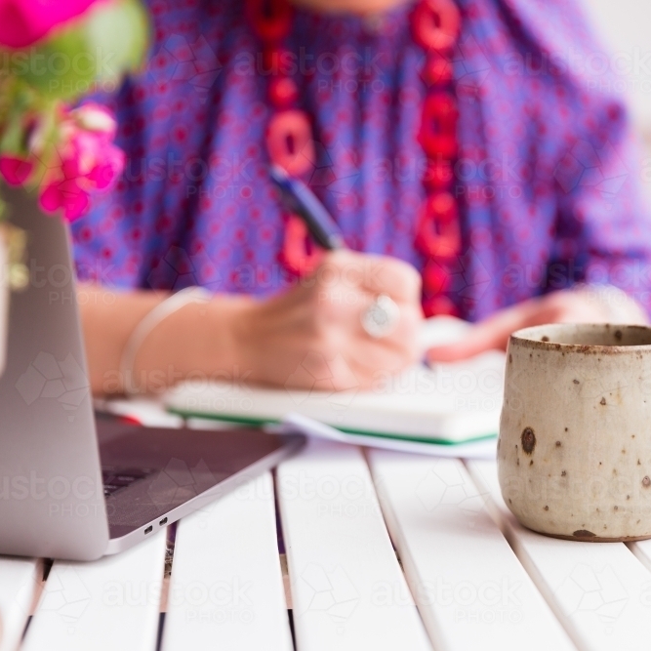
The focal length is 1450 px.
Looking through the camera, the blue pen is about 99.3 centimeters away.
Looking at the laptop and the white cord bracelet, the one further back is the white cord bracelet.
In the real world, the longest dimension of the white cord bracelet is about 7.7 centimeters.
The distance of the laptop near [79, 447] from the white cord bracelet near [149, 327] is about 36.5 centimeters.
